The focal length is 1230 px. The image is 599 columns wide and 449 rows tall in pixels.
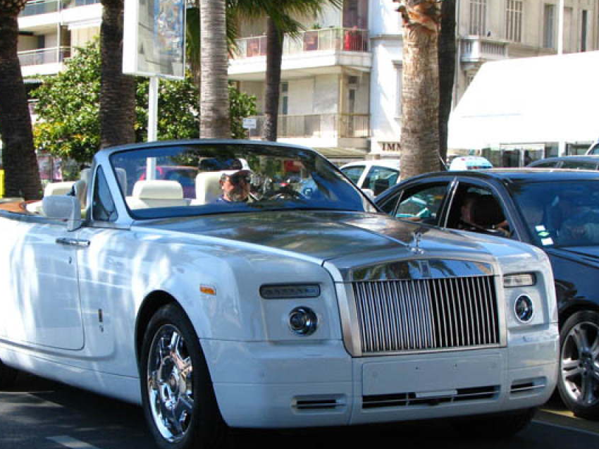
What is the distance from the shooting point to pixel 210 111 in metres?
18.1

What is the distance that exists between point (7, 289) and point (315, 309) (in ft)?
10.0

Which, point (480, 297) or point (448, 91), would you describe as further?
point (448, 91)

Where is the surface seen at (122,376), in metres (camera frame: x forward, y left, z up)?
(6.75, 0.97, -0.84)

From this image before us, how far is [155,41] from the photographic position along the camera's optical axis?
668 inches

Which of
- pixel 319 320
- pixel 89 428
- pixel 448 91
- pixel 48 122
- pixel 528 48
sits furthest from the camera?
pixel 528 48

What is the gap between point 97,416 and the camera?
25.0 feet

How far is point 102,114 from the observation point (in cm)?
2315

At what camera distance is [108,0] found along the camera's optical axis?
928 inches

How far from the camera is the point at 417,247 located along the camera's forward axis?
20.1 feet

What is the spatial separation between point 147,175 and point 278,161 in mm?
856

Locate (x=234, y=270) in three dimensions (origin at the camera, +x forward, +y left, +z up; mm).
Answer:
(5811, 309, -217)

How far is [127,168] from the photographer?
751 centimetres

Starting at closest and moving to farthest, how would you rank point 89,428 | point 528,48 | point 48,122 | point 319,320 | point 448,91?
point 319,320
point 89,428
point 448,91
point 48,122
point 528,48

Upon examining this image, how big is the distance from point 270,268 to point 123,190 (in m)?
1.88

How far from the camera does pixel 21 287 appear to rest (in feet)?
25.8

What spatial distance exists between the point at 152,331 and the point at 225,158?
1.73 meters

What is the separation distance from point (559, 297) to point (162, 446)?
2903mm

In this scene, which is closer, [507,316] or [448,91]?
[507,316]

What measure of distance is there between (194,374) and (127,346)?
2.59ft

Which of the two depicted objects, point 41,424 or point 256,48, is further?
point 256,48

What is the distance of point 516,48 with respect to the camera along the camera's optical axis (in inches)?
2001

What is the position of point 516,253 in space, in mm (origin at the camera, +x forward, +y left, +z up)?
(6437, -1139, -152)
